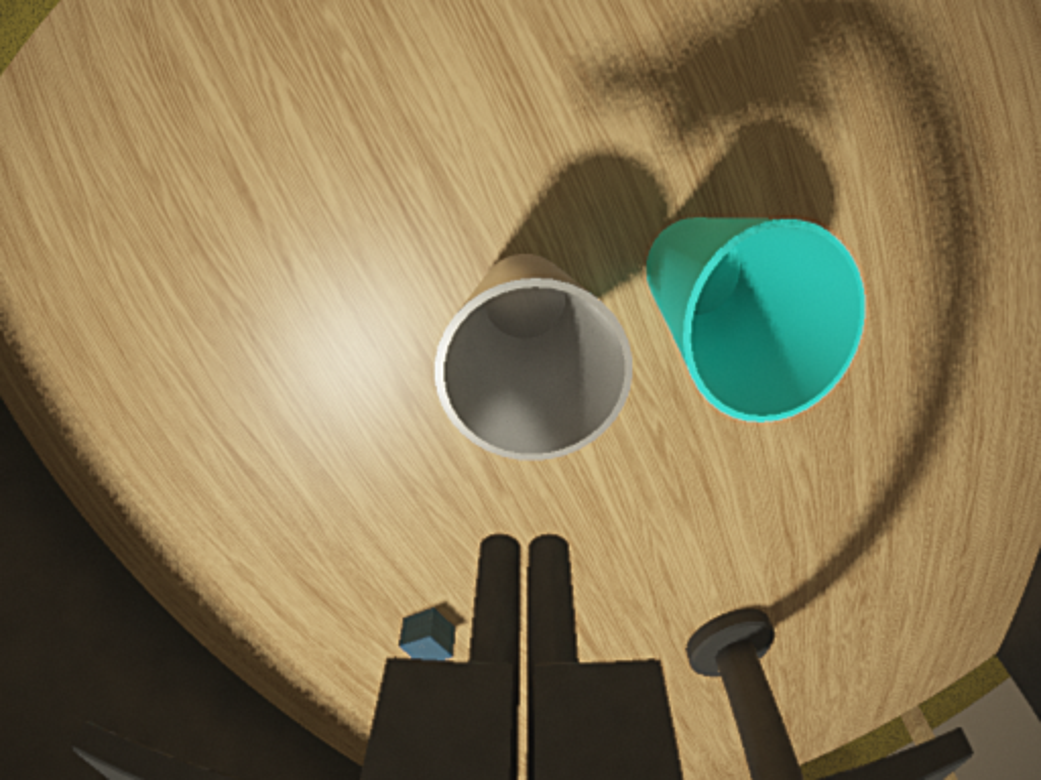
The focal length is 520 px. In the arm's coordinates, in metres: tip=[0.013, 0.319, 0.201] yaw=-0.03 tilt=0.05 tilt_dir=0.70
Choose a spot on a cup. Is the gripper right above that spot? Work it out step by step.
Cup: at (533, 362)
Going straight down, the gripper lands at: (512, 294)
Gap right in the image ≈ 0.011 m
Gap up in the image ≈ -0.030 m
Image right, in the arm's axes = (cos(yaw), sin(yaw)) = (cos(-0.03), sin(-0.03)) = (1.000, -0.030)
Image up, in the arm's axes = (-sin(yaw), cos(yaw)) = (0.030, 1.000)
Move = gap right · image right + gap up · image up = 0.011 · (1.000, -0.030) + (-0.030) · (0.030, 1.000) = (0.010, -0.030) m
Goal = tip + move = (0.013, 0.319) + (0.010, -0.030) = (0.023, 0.289) m
Distance to move = √(0.010² + (-0.030)²) = 0.032 m
Lined up (within 0.02 m)? 0.032 ≥ 0.02, so no
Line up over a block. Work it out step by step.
Block: at (427, 636)
Going straight down, the gripper lands at: (512, 294)
Gap right in the image ≈ -0.069 m
Gap up in the image ≈ -0.264 m
Image right, in the arm's axes = (cos(yaw), sin(yaw)) = (cos(-0.03), sin(-0.03)) = (1.000, -0.030)
Image up, in the arm's axes = (-sin(yaw), cos(yaw)) = (0.030, 1.000)
Move = gap right · image right + gap up · image up = -0.069 · (1.000, -0.030) + (-0.264) · (0.030, 1.000) = (-0.077, -0.262) m
Goal = tip + move = (0.013, 0.319) + (-0.077, -0.262) = (-0.064, 0.057) m
Distance to move = √((-0.077)² + (-0.262)²) = 0.273 m
Lined up before the move (within 0.02 m)? 0.273 ≥ 0.02, so no
